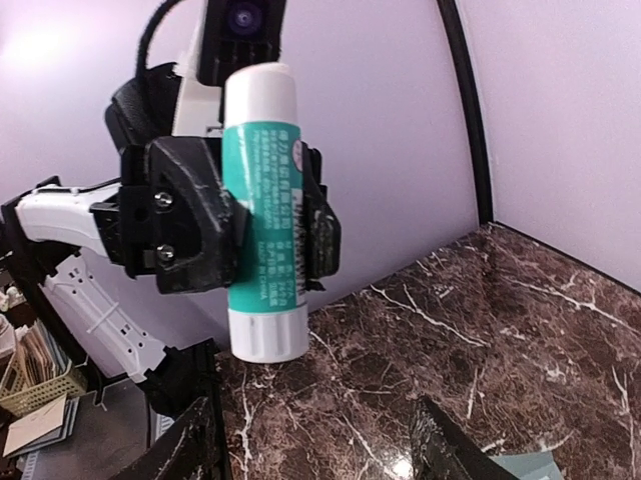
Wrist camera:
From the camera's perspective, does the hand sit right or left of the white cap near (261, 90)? Right.
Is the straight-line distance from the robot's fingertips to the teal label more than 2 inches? Yep.
